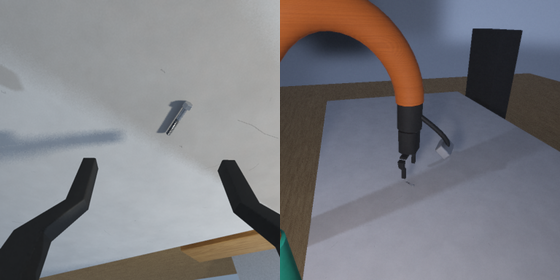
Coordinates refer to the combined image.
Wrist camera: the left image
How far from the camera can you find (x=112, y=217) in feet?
0.840

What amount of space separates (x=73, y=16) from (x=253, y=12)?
95mm

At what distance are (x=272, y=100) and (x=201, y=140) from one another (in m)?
0.058

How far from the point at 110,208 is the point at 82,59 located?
0.618 ft

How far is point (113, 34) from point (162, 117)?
65mm

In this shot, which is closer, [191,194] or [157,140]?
[157,140]

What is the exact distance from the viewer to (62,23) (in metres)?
0.099

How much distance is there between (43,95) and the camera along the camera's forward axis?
0.419 feet

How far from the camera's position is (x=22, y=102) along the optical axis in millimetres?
131

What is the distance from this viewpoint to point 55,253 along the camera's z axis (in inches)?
14.01

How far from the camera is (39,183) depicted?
0.652ft

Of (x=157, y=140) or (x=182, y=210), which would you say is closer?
(x=157, y=140)

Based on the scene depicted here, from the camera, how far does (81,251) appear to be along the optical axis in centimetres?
35.2

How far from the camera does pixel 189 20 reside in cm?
9.9

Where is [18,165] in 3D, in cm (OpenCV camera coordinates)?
(-11.8, 2.5, 17.8)

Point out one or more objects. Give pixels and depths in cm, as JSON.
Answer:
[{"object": "bolt", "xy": [181, 113], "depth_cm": 13.4}]

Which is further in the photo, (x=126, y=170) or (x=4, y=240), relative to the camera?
(x=4, y=240)

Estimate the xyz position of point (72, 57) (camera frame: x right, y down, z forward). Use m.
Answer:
(-0.041, -0.050, 0.111)
